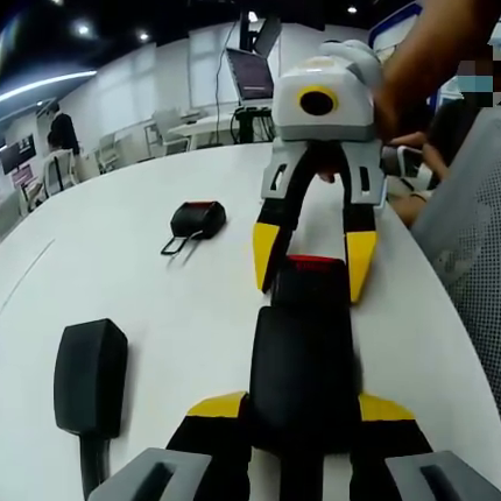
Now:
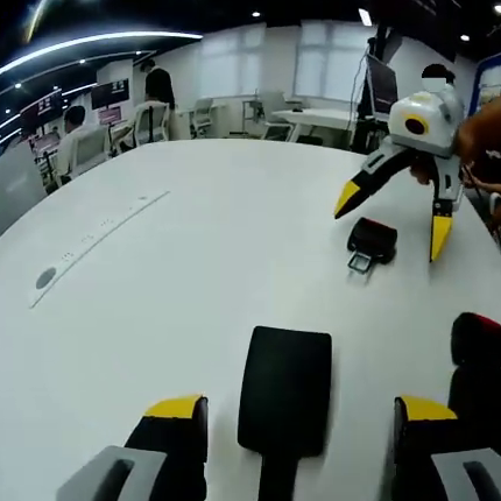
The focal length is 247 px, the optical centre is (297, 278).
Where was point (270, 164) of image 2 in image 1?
[141, 182]
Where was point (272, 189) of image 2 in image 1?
[132, 204]
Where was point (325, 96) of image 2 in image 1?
[220, 101]
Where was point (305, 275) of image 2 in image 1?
[136, 271]
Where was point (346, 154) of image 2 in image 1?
[218, 149]
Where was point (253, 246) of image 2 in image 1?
[103, 261]
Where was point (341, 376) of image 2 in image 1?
[148, 355]
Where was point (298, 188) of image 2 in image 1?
[156, 195]
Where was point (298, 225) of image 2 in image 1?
[143, 229]
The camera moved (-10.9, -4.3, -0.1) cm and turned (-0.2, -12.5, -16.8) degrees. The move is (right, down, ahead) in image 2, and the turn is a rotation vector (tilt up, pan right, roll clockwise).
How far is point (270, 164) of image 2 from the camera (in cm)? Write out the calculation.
Match in image 1: (141, 182)
Lens distortion: too large to triangulate
Depth by eye ≈ 48.1 cm
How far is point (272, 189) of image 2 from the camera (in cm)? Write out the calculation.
Match in image 1: (132, 204)
Lens distortion: too large to triangulate
Depth by eye ≈ 37.7 cm
